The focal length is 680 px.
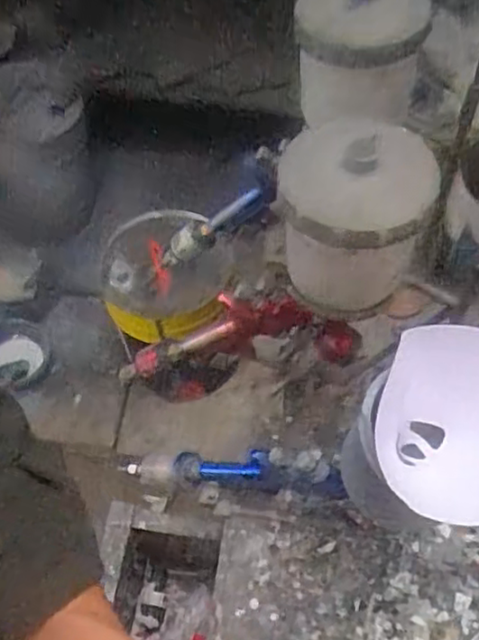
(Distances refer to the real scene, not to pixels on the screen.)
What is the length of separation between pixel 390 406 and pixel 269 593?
0.781 ft

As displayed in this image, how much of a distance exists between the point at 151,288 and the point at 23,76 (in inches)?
22.78

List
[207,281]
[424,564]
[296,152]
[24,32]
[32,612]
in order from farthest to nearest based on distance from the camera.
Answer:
1. [24,32]
2. [207,281]
3. [424,564]
4. [296,152]
5. [32,612]

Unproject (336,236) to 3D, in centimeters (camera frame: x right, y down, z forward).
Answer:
(5.9, -5.1, 42.9)

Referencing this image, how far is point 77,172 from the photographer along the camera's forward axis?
5.309 ft

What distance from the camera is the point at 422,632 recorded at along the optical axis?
56.0cm

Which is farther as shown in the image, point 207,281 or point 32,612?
point 207,281

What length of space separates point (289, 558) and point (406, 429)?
217mm

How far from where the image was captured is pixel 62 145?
1.59 meters

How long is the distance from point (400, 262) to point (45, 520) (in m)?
0.28

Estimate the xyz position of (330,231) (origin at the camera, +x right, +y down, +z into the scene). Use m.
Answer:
(0.056, -0.054, 0.430)

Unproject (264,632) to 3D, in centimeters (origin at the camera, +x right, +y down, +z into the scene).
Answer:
(2.2, 27.0, 56.7)

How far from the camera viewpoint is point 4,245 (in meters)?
1.67

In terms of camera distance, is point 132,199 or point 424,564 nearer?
point 424,564

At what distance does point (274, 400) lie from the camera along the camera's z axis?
0.68 metres

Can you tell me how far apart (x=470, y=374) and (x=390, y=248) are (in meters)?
0.09

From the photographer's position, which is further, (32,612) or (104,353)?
(104,353)

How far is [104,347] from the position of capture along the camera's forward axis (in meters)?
1.61

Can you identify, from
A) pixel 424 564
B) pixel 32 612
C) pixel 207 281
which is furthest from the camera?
pixel 207 281

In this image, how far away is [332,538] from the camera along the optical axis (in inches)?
23.74

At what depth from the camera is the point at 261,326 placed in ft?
2.01

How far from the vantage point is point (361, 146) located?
44.1 cm

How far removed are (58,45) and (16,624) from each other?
4.575 ft
